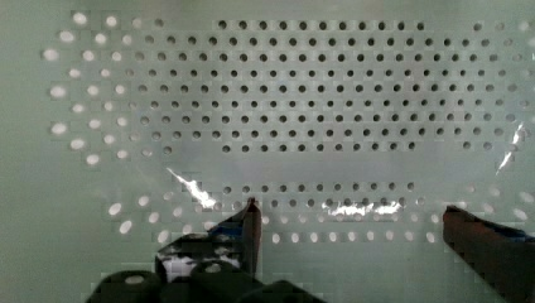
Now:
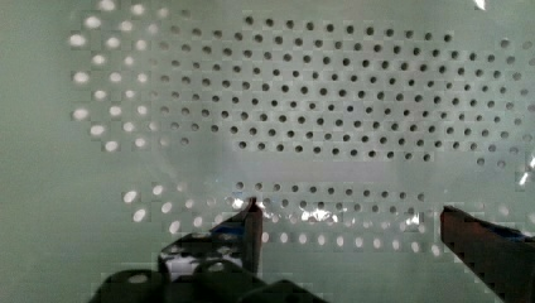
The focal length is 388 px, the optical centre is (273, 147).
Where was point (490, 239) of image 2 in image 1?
on the gripper
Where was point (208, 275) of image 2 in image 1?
on the gripper
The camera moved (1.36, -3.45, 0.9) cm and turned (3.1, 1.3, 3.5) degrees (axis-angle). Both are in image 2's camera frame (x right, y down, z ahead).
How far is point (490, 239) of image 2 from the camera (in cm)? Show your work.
Match in image 1: it moves with the camera, so can't triangulate
Depth by eye ≈ 13.6 cm
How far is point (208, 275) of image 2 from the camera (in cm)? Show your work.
Match in image 1: it moves with the camera, so can't triangulate
Depth by eye ≈ 9.9 cm
